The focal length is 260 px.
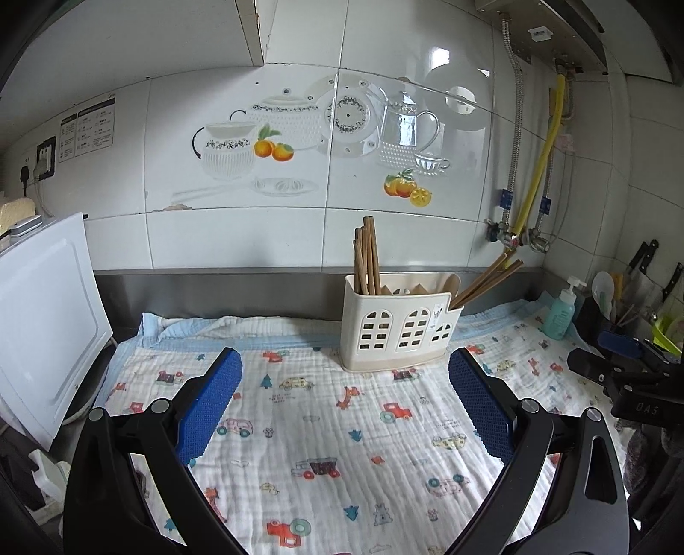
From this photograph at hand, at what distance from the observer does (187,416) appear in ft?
0.205

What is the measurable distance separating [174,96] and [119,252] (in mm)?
304

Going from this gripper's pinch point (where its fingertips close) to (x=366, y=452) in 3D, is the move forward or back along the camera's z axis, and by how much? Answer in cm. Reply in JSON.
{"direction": "forward", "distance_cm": 13.4}

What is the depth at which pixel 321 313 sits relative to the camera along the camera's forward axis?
0.489m

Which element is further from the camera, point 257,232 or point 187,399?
point 257,232

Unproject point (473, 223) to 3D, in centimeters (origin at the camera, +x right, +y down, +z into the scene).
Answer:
(27.7, -11.4, 51.7)

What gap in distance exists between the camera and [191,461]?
0.209 metres

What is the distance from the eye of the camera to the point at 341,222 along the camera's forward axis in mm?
454

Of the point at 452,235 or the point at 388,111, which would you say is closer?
the point at 388,111

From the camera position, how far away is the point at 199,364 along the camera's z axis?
1.174ft

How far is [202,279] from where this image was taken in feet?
1.356

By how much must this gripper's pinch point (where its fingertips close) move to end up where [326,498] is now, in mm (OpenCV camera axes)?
(-19, 201, 73)

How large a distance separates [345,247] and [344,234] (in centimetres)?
2.4

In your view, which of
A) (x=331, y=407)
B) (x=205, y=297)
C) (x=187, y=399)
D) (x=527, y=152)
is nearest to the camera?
(x=187, y=399)

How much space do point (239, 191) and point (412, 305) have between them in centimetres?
32.2

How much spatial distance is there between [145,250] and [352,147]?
41.8 cm

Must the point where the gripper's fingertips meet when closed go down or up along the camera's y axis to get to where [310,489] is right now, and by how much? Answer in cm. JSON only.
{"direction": "down", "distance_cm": 19.5}

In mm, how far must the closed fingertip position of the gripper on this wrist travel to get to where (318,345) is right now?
329

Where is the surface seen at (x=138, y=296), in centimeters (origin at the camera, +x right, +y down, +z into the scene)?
(-39.7, 3.9, 39.2)

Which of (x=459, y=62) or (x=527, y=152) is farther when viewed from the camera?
(x=527, y=152)

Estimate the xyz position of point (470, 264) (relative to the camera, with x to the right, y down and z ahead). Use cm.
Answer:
(28.9, -2.8, 56.0)

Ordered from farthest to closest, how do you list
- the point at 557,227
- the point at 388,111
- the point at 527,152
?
the point at 557,227, the point at 527,152, the point at 388,111

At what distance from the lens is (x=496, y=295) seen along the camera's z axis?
1.934 ft

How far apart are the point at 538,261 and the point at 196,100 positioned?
2.947 feet

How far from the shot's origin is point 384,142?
408 millimetres

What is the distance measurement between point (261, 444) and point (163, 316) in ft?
1.060

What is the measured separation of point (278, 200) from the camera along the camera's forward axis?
41.3cm
